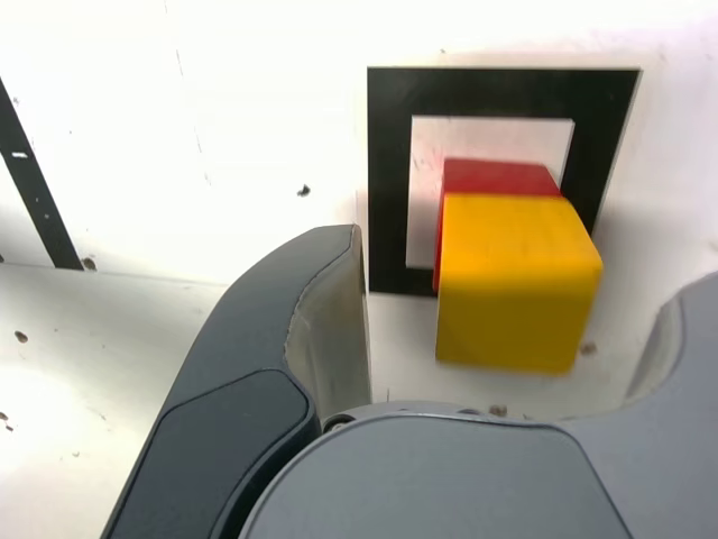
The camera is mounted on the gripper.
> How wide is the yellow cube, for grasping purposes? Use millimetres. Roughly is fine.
39
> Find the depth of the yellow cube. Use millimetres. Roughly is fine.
114
